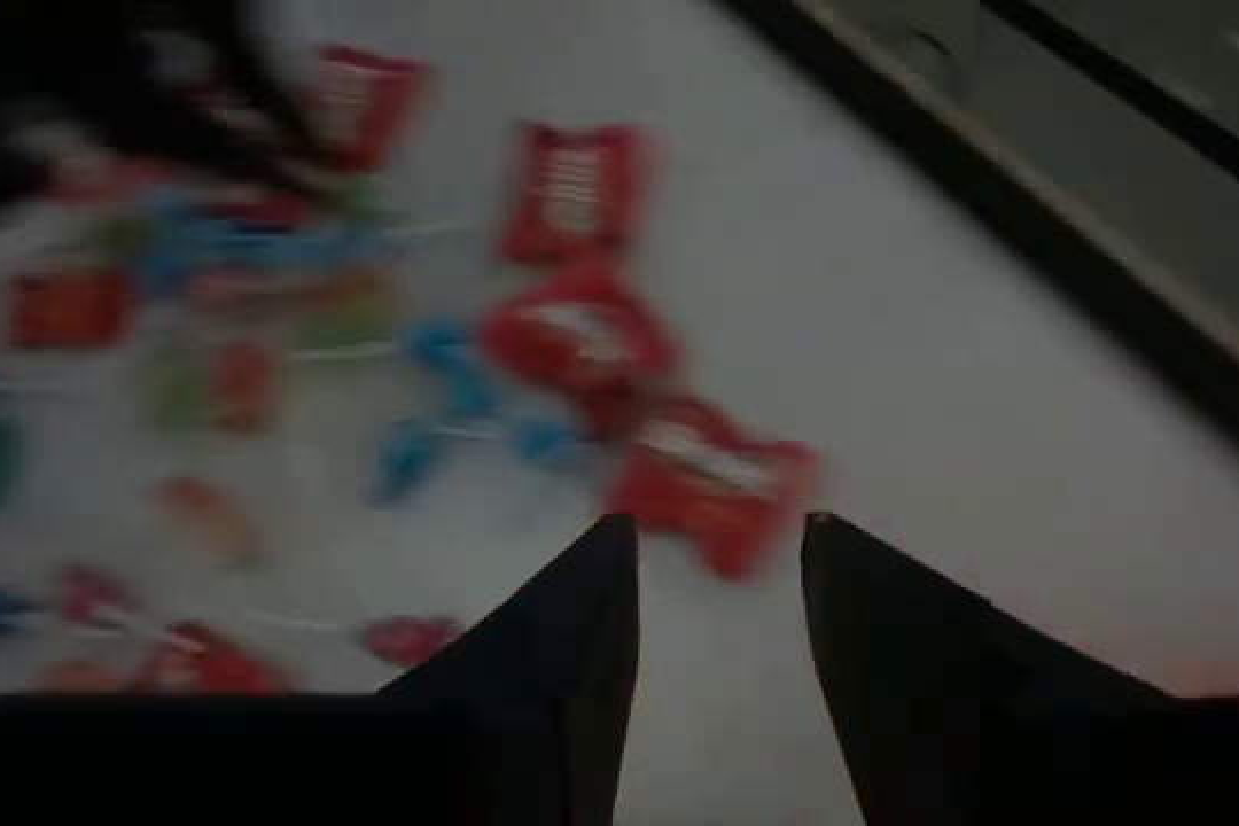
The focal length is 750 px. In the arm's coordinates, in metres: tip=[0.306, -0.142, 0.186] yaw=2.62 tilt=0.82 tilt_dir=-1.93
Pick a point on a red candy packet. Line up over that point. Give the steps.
Red candy packet: pixel (574, 333)
Where the gripper would land: (770, 684)
Offset right in the image ~ -0.077 m
Offset up in the image ~ 0.145 m
Image right, in the arm's axes = (cos(yaw), sin(yaw)) = (cos(2.62), sin(2.62)) = (-0.867, 0.498)
Image up, in the arm's axes = (-sin(yaw), cos(yaw)) = (-0.498, -0.867)
Move = offset right * image right + offset up * image up = -0.077 * (-0.867, 0.498) + 0.145 * (-0.498, -0.867) = (-0.005, -0.164) m
Goal = tip + move = (0.306, -0.142) + (-0.005, -0.164) = (0.301, -0.306) m
Length of the move = sqrt((-0.005)**2 + (-0.164)**2) = 0.164 m
Already lined up (within 0.02 m)? 0.164 >= 0.02, so no
